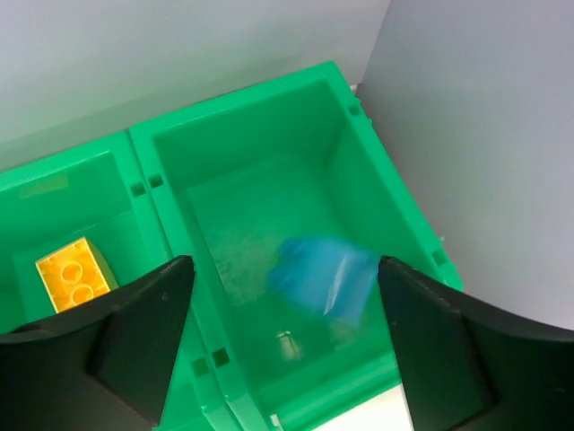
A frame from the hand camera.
Which is nearer to us in this shot, point <503, 74> or point <424, 94>?
=> Point <503, 74>
What is the depth value of point <308, 290>?
=> Approx. 201 millimeters
What is the depth value of point <27, 147>?
=> Approx. 204 millimeters
